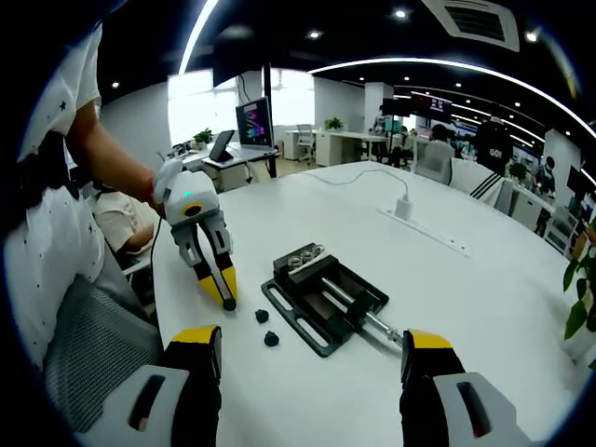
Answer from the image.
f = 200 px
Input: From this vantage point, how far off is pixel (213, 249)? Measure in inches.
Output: 10.7 inches
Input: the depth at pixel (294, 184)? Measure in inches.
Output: 28.2 inches
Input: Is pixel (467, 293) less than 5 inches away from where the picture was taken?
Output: no
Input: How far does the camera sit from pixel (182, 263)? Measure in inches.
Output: 13.7 inches
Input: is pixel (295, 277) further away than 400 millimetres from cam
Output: no
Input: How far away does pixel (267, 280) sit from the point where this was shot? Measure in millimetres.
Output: 309 millimetres
